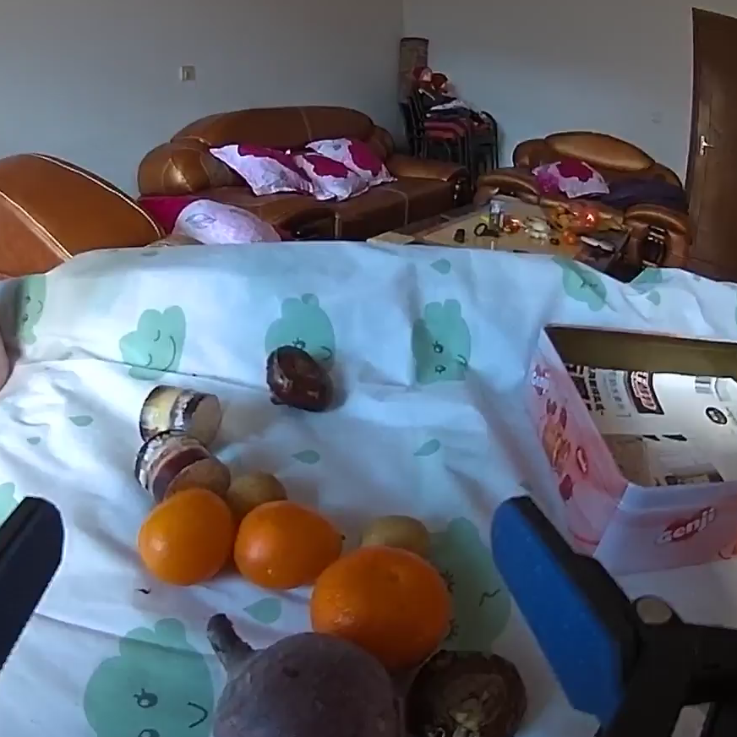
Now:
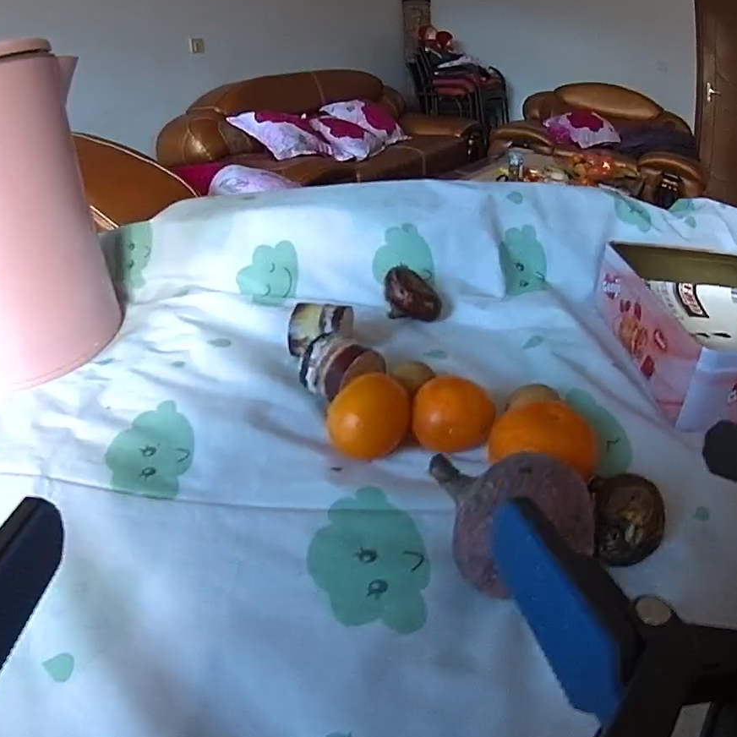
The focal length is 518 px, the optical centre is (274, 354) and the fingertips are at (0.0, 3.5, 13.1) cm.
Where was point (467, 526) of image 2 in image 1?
[221, 713]
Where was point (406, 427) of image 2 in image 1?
[228, 555]
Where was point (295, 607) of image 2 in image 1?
out of view
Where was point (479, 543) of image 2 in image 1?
out of view
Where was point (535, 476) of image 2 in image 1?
[300, 683]
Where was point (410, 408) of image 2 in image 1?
[233, 534]
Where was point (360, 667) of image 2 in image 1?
out of view
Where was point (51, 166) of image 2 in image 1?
out of view
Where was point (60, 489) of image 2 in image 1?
out of view
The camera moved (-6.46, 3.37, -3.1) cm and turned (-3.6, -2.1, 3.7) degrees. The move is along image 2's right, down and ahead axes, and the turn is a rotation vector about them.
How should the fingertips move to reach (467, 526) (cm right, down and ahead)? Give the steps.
Same point in image 1: (221, 713)
Lens distortion: too large to triangulate
Estimated depth: about 14.7 cm
Right of the camera: about 6.0 cm
Down from the camera: about 5.4 cm
Offset = (right, down, depth) - fingertips = (6.0, 5.4, 14.7) - (0.0, 3.5, 13.1) = (6.0, 1.9, 1.6) cm
Is that point where the fingertips would close? no
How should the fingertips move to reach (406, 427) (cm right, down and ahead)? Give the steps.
Same point in image 1: (228, 555)
Lens distortion: small
Corrected for the turn = (228, 555) rotated by (3.6, 2.1, -3.7) degrees = (260, 520)
Disparity in x = 260 - 406 = -146 px
Pixels from centre = 260 - 274 = -14 px
Depth = (focal length * move right - pixels from centre * move ahead) / disparity = (518 * (-6.46) - (-14) * (-3.1)) / (-146) = (-3346.28 - 43.4) / (-146) = -3389.68 / (-146) = 23.2 cm
Right of the camera: about 6.1 cm
Down from the camera: about 3.4 cm
Offset = (right, down, depth) - fingertips = (6.1, 3.4, 23.2) - (0.0, 3.5, 13.1) = (6.1, -0.1, 10.1) cm
Is that point where the fingertips would close? no
